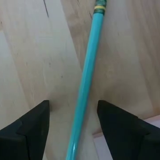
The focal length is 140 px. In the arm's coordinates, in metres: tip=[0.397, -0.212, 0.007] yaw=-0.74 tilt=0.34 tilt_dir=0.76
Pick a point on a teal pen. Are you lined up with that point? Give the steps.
Teal pen: pixel (84, 92)
Where the gripper would land: (74, 105)
Error right in the image ≈ 0.005 m
Error up in the image ≈ 0.011 m
Image right, in the arm's axes = (cos(yaw), sin(yaw)) = (cos(-0.74), sin(-0.74)) = (0.738, -0.674)
Image up, in the arm's axes = (-sin(yaw), cos(yaw)) = (0.674, 0.738)
Move = error right * image right + error up * image up = 0.005 * (0.738, -0.674) + 0.011 * (0.674, 0.738) = (0.011, 0.005) m
Target = tip + move = (0.397, -0.212) + (0.011, 0.005) = (0.408, -0.207) m
Length of the move = sqrt(0.011^2 + 0.005^2) = 0.012 m
Lined up (within 0.02 m)? 0.012 < 0.02, so yes
